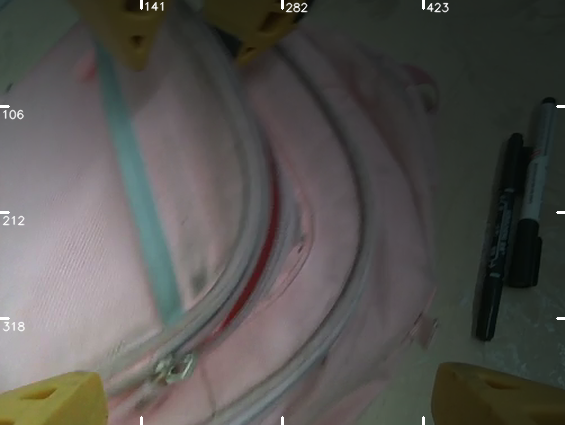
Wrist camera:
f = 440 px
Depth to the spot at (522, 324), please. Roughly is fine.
23 cm
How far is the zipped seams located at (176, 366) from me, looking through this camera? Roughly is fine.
14 cm
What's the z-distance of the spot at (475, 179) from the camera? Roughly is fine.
28 cm
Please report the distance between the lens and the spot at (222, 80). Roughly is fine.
16 cm
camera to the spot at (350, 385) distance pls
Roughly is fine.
17 cm
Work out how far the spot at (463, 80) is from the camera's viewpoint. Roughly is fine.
33 cm
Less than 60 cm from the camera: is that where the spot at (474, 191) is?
yes
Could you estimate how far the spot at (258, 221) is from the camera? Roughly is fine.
15 cm
